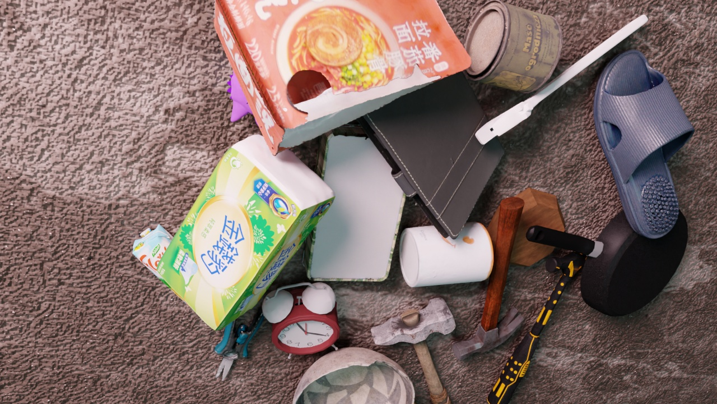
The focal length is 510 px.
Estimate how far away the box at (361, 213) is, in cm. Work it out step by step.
Opposite edges: (359, 126), (336, 280)
True size ~ 19.7 cm
Size in pixels = sqrt((359 - 336)**2 + (280 - 126)**2) = 156 px
Depth = focal length * true size / size in pixels = 510 * 19.7 / 156 = 64.4 cm
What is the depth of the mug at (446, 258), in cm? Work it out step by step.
Opposite edges: (399, 257), (493, 249)
True size ~ 12.9 cm
Size in pixels = sqrt((493 - 399)**2 + (257 - 249)**2) = 94 px
Depth = focal length * true size / size in pixels = 510 * 12.9 / 94 = 70.0 cm
